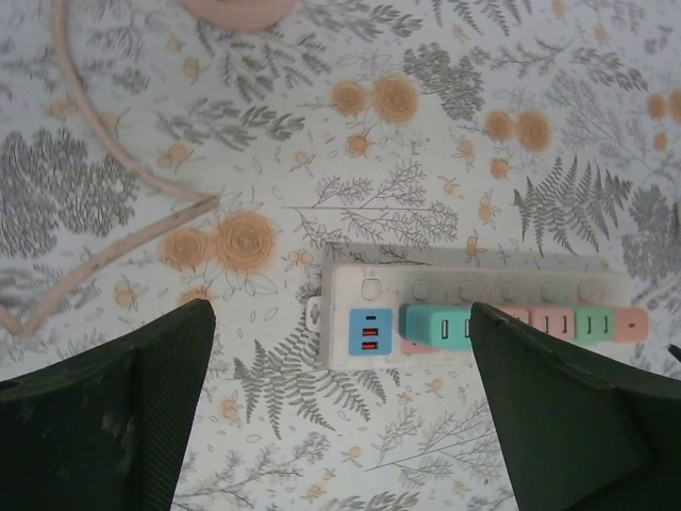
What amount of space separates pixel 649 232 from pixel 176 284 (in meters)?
0.478

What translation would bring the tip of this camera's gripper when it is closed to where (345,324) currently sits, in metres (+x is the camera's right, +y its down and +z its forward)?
(0.005, 0.030, 0.150)

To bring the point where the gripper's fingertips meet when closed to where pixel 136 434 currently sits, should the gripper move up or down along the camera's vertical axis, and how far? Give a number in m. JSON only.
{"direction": "down", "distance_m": 0.022}

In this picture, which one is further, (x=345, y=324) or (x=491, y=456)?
(x=491, y=456)

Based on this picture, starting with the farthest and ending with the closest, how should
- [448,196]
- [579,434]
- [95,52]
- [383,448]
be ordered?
[448,196]
[383,448]
[95,52]
[579,434]

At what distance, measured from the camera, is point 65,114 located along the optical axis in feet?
0.891

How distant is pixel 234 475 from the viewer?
11.93 inches

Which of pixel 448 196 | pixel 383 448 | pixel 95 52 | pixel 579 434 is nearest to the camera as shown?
pixel 579 434

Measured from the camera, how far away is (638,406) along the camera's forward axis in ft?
0.206

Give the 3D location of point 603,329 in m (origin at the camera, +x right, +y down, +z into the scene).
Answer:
(0.206, 0.056, 0.319)

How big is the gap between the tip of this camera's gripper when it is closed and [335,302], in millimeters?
149

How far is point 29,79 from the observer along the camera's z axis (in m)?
0.266

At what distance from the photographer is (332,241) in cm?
33.0

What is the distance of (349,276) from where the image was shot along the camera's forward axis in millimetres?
301

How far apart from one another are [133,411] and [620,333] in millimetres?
362

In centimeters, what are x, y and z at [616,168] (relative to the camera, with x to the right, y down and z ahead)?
(29.3, -9.1, 43.1)

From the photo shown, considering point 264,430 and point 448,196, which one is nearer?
point 264,430

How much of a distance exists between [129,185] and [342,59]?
191 mm

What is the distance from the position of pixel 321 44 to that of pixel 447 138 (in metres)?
0.132

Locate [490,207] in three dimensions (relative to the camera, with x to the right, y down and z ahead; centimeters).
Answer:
(14.0, -4.5, 37.8)

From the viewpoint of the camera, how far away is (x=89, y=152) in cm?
27.6

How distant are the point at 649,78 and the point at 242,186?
45.7 cm

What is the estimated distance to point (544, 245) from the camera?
0.398 m

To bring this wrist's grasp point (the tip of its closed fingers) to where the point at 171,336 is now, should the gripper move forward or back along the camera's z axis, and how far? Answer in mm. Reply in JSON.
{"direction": "back", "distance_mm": 35}

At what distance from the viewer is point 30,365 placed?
0.264m

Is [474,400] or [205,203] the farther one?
[474,400]

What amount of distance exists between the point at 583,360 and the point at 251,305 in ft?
0.817
